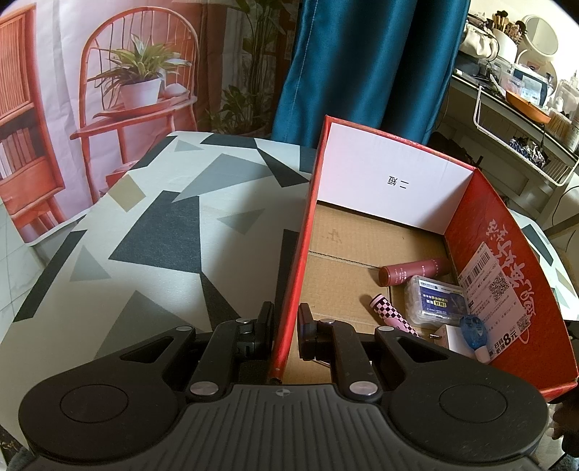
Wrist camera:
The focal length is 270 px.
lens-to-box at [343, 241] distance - 11.8 inches.
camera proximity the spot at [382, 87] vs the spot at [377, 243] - The spot at [377, 243].
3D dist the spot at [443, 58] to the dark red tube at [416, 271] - 17.4 inches.
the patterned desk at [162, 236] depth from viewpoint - 10.9 inches.
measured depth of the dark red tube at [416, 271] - 10.1 inches.
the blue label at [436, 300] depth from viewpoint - 9.1 inches.
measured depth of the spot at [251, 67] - 35.3 inches.
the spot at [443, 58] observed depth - 14.7 inches.
